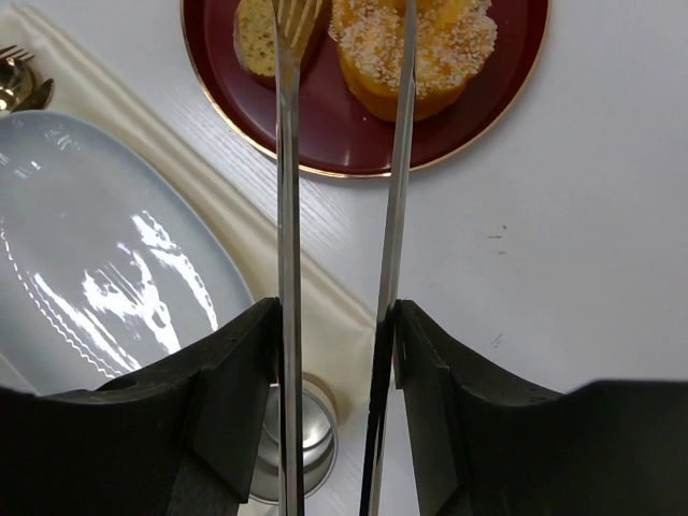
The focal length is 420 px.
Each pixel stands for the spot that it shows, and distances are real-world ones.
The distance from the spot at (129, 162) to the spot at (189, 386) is 0.33 m.
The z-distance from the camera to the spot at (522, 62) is 0.34 m.
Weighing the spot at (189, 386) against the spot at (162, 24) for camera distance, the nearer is the spot at (189, 386).
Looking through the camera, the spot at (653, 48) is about 0.35 m away.
